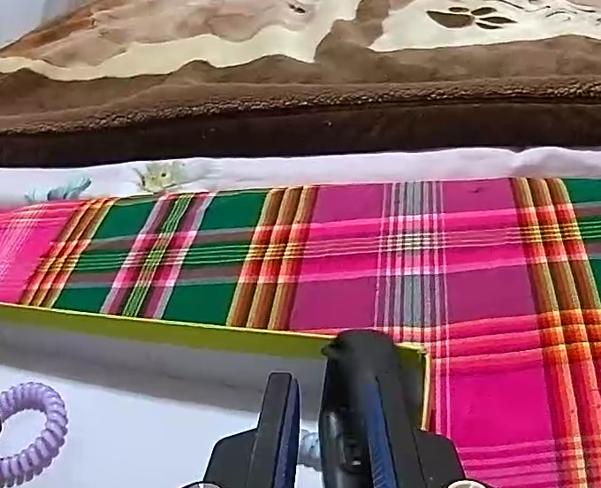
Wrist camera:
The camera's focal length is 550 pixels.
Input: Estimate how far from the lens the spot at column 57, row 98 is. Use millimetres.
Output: 664 mm
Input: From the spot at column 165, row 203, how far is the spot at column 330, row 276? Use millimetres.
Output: 134 mm
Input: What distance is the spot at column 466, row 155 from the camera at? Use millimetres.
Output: 398 mm
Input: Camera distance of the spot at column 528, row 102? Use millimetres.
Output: 388 mm
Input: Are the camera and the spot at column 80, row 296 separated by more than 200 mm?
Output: yes
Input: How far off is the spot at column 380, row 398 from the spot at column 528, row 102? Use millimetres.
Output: 352 mm
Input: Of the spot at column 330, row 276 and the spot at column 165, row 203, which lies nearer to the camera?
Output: the spot at column 330, row 276
